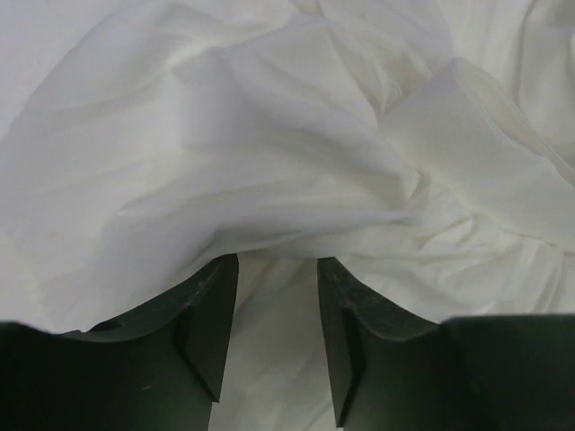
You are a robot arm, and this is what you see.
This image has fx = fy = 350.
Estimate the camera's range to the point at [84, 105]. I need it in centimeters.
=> 14.0
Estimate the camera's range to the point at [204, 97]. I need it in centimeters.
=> 13.7
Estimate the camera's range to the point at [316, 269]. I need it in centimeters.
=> 14.9
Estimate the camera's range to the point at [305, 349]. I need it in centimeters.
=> 15.3
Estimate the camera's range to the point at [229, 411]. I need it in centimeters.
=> 15.4
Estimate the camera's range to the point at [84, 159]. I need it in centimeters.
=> 14.5
